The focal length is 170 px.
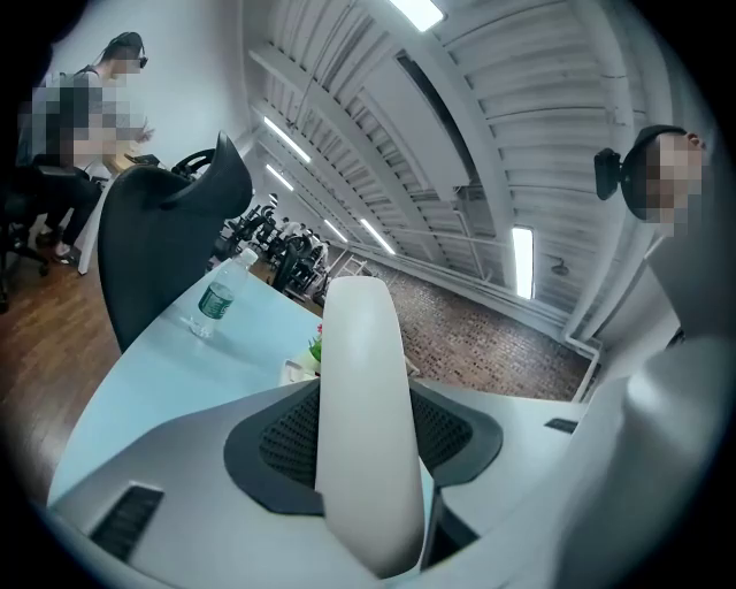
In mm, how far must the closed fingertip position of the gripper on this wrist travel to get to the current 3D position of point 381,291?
58

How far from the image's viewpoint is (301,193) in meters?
4.253

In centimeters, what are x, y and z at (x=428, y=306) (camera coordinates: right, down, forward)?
(145.1, 35.6, 396.0)

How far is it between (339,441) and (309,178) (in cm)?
523.1

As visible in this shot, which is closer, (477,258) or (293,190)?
(477,258)

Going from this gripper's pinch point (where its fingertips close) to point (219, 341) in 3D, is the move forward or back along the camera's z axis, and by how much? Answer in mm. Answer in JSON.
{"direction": "forward", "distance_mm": 219}

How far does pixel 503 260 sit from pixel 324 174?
3.969 meters

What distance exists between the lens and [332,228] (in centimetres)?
503.0

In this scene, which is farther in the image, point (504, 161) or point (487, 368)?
point (487, 368)

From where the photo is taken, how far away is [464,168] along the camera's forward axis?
1395 millimetres

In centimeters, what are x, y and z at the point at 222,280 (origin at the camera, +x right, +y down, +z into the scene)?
(-28.5, -2.2, 28.6)

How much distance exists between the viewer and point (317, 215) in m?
4.752

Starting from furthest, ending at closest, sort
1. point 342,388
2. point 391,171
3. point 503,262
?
1. point 391,171
2. point 503,262
3. point 342,388

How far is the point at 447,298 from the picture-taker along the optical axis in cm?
375.0

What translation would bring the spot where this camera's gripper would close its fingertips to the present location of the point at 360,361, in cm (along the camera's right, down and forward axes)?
(-1.2, -0.9, -0.6)

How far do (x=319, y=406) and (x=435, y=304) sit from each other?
4120 millimetres

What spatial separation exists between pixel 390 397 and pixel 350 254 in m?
5.409

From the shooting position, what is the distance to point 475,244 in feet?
8.021

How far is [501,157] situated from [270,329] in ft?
7.856

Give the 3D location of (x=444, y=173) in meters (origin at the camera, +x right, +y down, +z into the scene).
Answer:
(0.853, -1.303, 1.604)

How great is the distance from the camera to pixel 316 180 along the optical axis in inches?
161.79

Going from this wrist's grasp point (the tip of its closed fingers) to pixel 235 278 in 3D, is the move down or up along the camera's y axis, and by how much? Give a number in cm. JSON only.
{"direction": "up", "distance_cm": 7.8}

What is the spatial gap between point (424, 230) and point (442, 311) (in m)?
1.784

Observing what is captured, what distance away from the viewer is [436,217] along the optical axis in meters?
2.912

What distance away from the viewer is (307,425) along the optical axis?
8.3 centimetres

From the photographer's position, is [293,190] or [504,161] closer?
[504,161]

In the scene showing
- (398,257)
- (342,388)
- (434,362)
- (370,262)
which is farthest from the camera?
(370,262)
